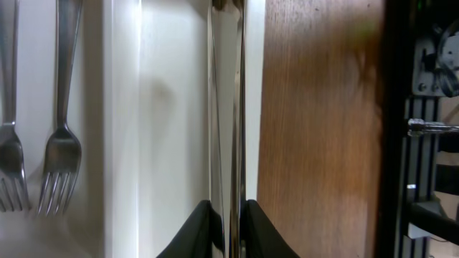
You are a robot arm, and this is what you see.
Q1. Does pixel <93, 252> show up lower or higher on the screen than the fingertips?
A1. lower

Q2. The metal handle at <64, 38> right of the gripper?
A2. no

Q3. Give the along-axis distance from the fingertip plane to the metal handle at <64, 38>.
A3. 130 millimetres

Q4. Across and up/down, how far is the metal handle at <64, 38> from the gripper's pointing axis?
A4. left by 134 millimetres; up by 57 millimetres

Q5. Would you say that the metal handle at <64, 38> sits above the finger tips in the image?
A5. yes

